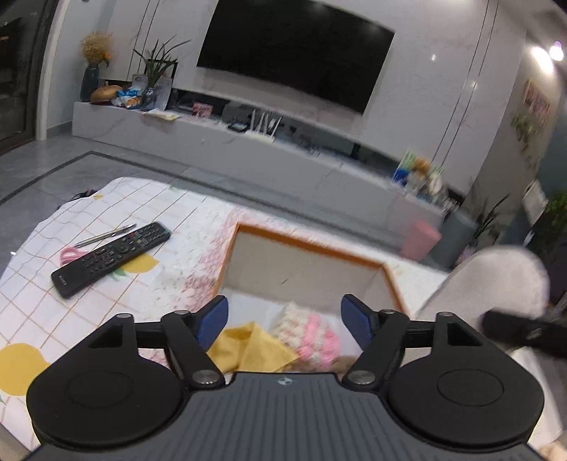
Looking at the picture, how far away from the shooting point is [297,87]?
1479 millimetres

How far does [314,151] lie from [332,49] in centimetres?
71.0

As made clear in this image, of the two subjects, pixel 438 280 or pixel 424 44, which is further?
pixel 424 44

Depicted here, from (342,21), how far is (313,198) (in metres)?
1.200

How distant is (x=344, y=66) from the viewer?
137.2 cm

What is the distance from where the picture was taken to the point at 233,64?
141.3 cm

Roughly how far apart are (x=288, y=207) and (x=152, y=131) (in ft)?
3.447

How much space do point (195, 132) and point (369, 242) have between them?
128.0cm

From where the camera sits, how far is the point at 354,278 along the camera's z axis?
0.355m

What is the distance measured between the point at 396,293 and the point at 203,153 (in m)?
1.570

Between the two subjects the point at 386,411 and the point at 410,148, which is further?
the point at 410,148

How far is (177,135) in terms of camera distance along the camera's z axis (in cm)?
153.1

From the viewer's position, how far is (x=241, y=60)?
140.0 centimetres

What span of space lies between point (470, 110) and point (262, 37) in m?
1.568

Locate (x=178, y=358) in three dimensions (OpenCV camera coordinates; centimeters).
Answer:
(-3.1, 3.5, 6.8)

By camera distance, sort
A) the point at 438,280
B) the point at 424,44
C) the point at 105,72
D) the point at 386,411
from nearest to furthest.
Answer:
the point at 386,411 → the point at 438,280 → the point at 424,44 → the point at 105,72

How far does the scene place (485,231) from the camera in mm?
1958

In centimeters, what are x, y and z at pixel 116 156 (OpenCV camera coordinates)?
(-112.2, -53.9, 145.2)

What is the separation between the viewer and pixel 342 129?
168.8 cm

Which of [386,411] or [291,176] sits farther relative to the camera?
[291,176]

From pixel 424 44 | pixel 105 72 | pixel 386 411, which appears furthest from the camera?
pixel 105 72

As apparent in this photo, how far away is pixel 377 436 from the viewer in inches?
1.65

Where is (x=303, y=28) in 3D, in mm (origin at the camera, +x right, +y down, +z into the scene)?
(118, -1289, 1259)
